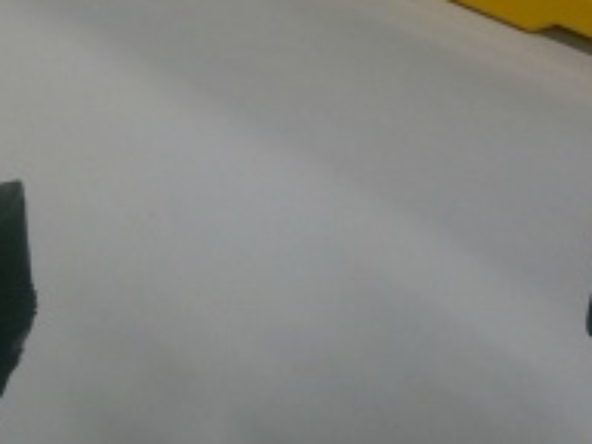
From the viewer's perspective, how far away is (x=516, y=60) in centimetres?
26.9

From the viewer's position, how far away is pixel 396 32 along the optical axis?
0.272 meters

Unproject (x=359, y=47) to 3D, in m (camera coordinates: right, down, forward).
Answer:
(0.024, -0.069, 0.262)

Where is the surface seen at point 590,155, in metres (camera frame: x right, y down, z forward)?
(0.101, -0.023, 0.238)

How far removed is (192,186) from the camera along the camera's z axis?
0.679 ft

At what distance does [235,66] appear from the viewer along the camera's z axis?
0.246 meters

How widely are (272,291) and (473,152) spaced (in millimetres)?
91

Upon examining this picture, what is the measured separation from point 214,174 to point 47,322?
0.226 feet

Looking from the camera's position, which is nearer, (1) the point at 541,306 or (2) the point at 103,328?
(2) the point at 103,328

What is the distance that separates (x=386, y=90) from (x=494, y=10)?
0.238 feet

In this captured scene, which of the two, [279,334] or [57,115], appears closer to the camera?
[279,334]

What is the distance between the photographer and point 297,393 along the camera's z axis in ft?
0.555

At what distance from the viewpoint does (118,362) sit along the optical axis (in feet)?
0.550

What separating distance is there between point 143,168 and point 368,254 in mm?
75

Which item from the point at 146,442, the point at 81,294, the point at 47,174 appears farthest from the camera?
the point at 47,174

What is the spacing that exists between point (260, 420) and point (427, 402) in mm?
42

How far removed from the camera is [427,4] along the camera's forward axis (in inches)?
11.34

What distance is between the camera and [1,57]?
23.4cm

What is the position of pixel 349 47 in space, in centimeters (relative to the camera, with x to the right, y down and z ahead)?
(2.1, -6.8, 26.2)

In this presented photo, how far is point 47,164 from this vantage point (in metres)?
0.205

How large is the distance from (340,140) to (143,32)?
0.298ft

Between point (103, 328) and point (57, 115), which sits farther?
point (57, 115)

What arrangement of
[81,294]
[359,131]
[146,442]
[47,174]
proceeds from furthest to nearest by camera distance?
[359,131]
[47,174]
[81,294]
[146,442]
